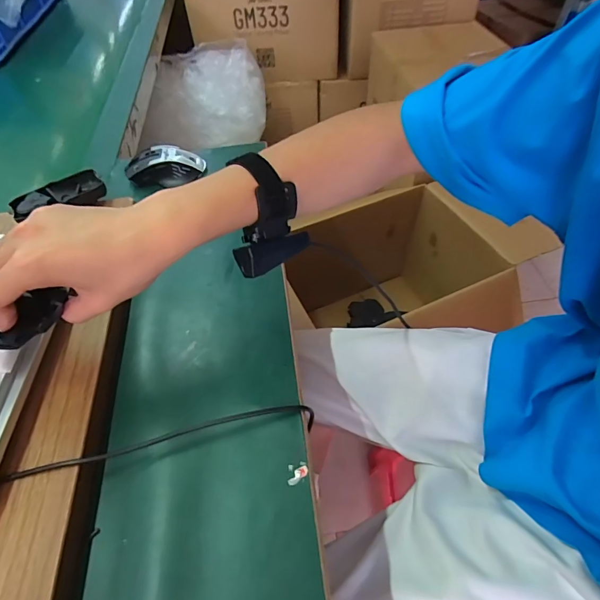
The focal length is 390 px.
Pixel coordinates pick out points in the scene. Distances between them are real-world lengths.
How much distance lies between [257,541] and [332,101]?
167.7cm

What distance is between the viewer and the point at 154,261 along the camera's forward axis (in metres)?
0.295

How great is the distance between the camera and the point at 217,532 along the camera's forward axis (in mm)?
296

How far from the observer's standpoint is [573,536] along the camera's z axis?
1.258 ft

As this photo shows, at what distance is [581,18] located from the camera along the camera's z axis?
252 millimetres

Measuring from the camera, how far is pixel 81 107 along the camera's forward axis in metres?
1.076

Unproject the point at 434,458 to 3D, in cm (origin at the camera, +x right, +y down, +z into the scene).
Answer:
(17.2, 20.2, 49.1)

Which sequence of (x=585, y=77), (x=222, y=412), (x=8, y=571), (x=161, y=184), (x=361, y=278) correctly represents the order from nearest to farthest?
(x=585, y=77) < (x=8, y=571) < (x=222, y=412) < (x=161, y=184) < (x=361, y=278)

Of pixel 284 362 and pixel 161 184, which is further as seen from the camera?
pixel 161 184

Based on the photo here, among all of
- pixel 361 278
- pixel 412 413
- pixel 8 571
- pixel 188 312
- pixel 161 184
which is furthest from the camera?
pixel 361 278

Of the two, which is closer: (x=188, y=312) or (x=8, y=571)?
(x=8, y=571)

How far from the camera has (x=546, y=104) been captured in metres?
0.265

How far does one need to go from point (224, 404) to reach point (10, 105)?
3.681 feet

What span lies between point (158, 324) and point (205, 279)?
0.083 meters

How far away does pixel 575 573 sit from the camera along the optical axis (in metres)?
0.358

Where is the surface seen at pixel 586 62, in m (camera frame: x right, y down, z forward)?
(0.176, -0.146, 0.240)

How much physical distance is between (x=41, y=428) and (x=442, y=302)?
30.55 inches

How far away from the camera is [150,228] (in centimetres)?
28.9

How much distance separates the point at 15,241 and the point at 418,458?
0.479m

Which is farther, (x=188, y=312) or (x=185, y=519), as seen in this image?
(x=188, y=312)

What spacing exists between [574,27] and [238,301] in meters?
0.357

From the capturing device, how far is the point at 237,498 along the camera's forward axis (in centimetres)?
31.1

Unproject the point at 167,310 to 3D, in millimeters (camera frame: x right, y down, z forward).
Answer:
(-148, 12, 432)
